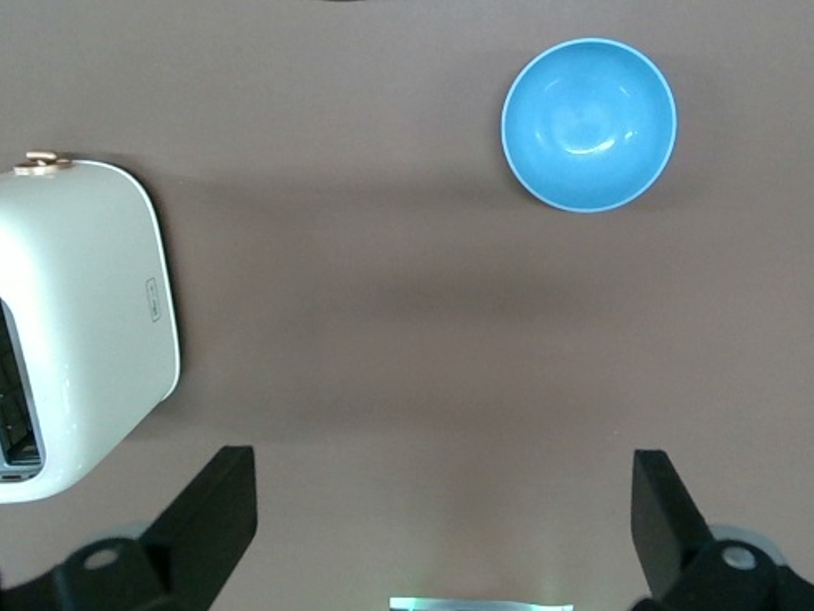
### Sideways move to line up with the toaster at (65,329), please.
left: 27.5 centimeters

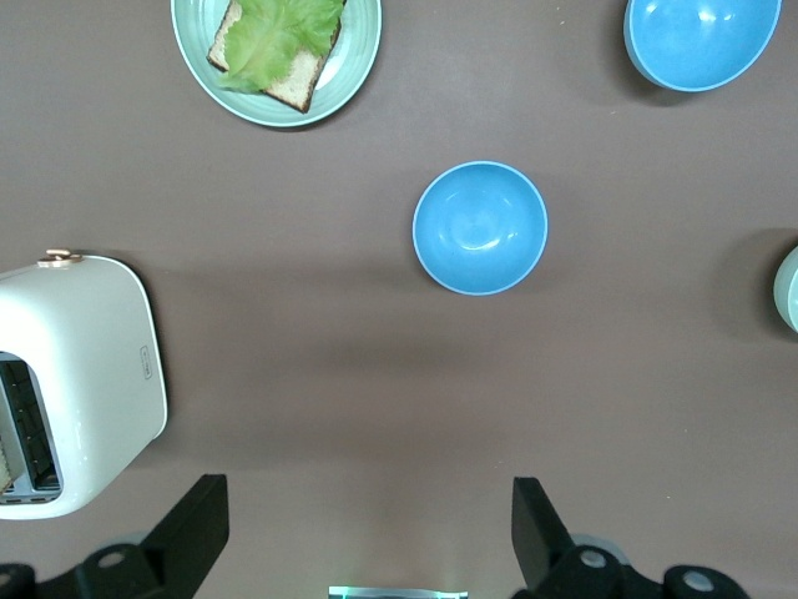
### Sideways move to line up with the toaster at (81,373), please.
left: 27.4 centimeters

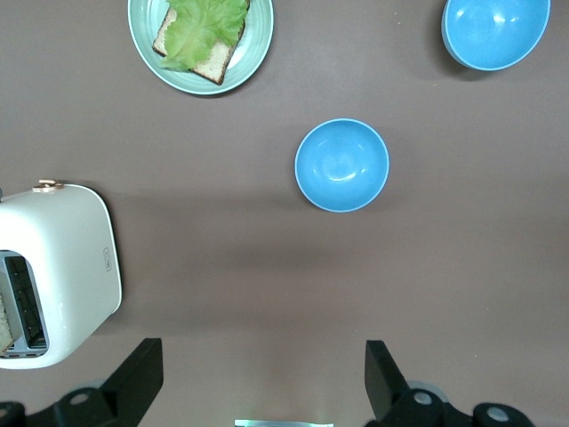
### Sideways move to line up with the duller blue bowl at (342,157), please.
right: 9.4 centimeters

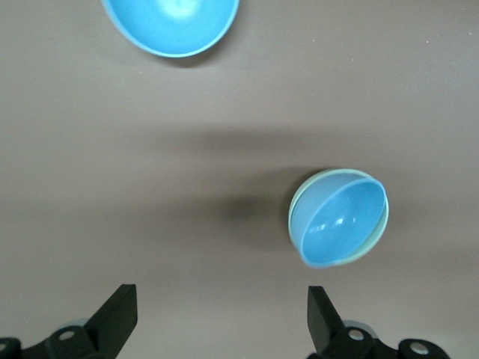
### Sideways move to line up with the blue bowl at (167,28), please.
left: 7.5 centimeters

